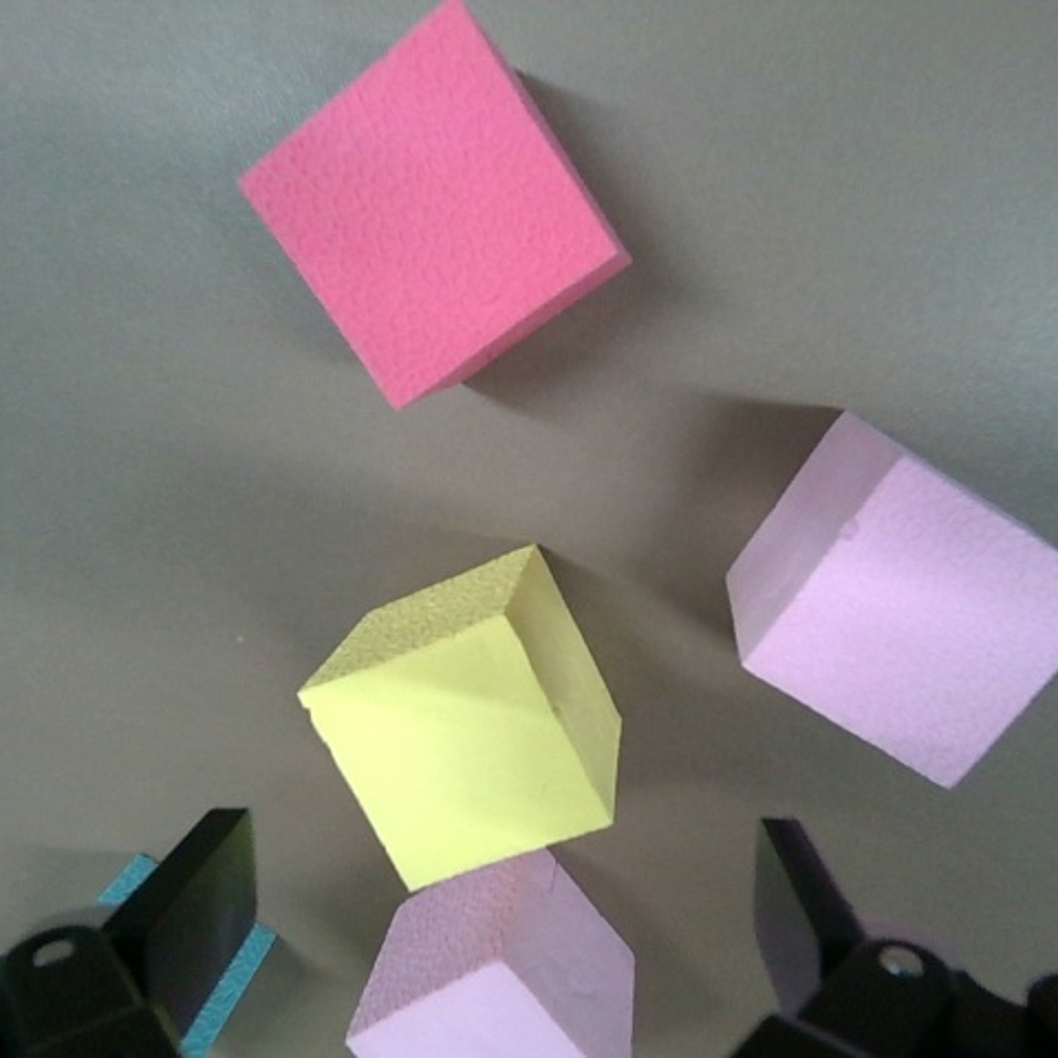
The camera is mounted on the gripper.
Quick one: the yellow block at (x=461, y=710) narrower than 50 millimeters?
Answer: No
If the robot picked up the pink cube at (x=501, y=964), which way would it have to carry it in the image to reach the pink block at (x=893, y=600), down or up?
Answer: up
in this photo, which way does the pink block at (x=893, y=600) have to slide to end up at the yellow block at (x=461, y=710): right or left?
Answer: left
